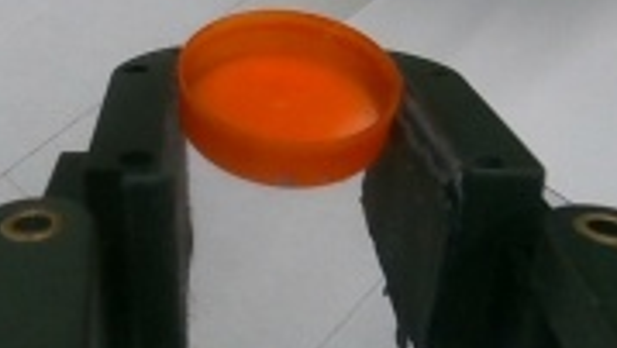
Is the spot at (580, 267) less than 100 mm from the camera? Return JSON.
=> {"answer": true}
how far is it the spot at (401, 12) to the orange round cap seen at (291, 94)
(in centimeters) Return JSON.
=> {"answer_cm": 14.0}
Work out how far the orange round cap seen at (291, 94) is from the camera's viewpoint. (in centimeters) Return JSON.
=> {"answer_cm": 11.2}
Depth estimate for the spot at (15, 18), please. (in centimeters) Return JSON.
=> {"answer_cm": 22.7}
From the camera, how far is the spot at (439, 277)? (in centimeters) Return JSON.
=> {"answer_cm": 9.0}
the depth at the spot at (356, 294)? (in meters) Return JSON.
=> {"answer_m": 0.181}
